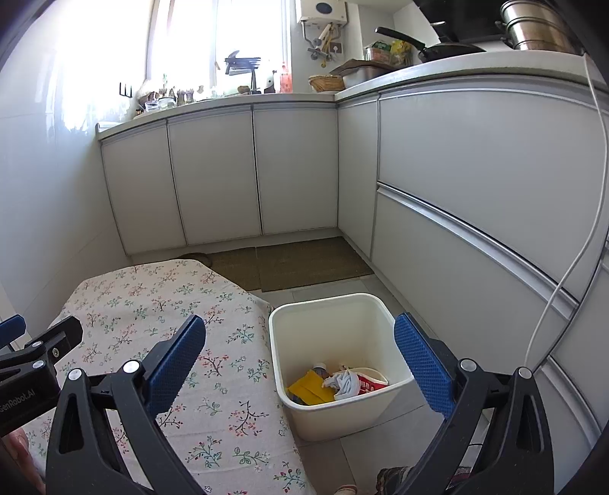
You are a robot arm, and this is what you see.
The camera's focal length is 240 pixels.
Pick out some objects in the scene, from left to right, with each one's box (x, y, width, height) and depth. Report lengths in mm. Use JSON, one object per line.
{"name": "floral tablecloth", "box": [25, 260, 290, 235], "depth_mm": 234}
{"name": "brown floor mat", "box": [209, 248, 52, 43], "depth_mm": 1081}
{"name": "brown floor mat", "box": [257, 237, 116, 55], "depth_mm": 1067}
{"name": "white plastic trash bin", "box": [269, 294, 145, 147], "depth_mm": 487}
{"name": "yellow packaging", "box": [288, 370, 46, 36], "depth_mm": 443}
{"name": "wicker basket", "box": [308, 75, 37, 18], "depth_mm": 950}
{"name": "crumpled white plastic bag", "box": [323, 370, 37, 30], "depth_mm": 403}
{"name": "stainless steel pot", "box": [340, 66, 51, 22], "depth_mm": 753}

